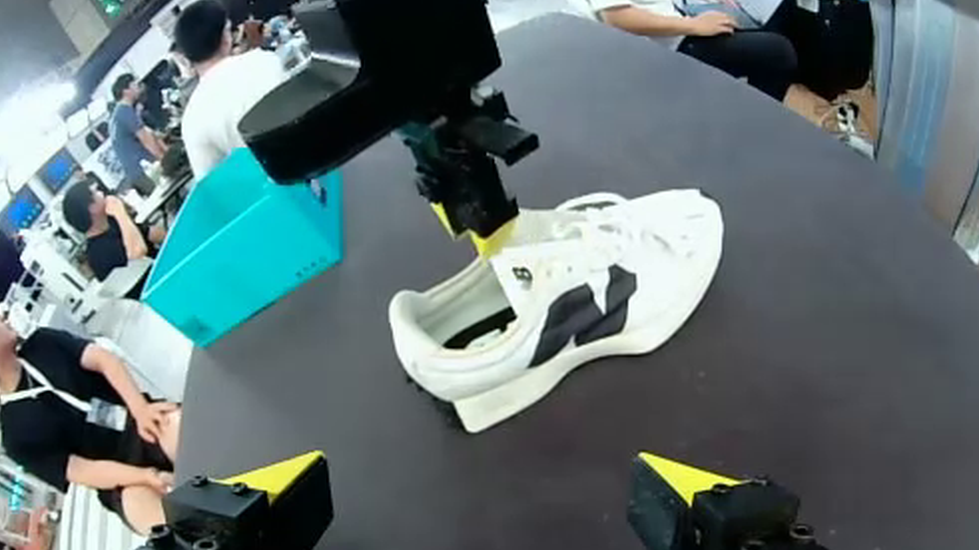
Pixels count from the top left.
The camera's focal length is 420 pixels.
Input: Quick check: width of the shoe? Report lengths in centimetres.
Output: It's about 12.3cm across.
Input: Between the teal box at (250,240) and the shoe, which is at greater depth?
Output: The teal box is more distant.
